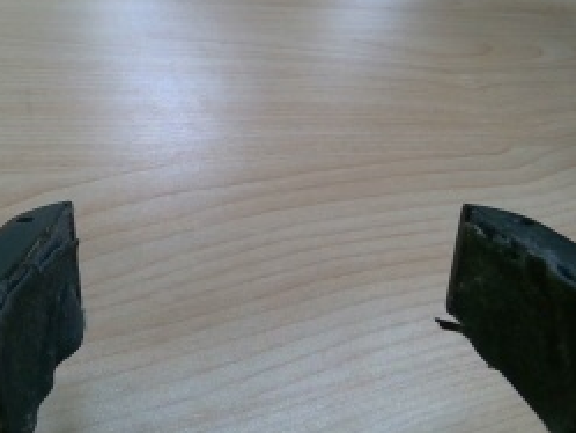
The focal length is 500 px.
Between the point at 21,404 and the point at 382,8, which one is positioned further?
the point at 382,8

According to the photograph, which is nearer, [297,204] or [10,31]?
[297,204]

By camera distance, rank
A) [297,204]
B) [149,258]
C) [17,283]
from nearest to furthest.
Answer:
1. [17,283]
2. [149,258]
3. [297,204]

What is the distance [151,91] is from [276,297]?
0.106 meters

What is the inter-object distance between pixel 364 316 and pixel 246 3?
0.675ft

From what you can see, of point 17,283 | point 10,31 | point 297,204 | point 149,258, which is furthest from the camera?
point 10,31

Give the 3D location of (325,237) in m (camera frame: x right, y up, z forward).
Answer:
(0.012, -0.007, 0.171)

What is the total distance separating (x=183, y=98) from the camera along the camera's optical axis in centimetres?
20.3

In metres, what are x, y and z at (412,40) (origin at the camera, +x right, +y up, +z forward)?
(0.072, 0.103, 0.308)

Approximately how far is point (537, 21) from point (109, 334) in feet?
1.273

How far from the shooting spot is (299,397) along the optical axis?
0.127 meters

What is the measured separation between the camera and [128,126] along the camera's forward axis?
182 mm

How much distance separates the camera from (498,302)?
0.295 feet

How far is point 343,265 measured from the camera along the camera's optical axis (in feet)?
0.539

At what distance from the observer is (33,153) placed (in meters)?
0.157

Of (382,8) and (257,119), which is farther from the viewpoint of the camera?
(382,8)

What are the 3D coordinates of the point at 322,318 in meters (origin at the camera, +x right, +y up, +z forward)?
(0.009, -0.029, 0.147)

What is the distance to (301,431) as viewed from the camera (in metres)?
0.121

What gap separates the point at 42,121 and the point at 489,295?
0.152 metres

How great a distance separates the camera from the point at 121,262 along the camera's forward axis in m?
0.138

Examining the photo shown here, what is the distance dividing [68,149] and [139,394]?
92mm

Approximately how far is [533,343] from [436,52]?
0.830ft

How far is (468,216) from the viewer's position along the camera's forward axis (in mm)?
97
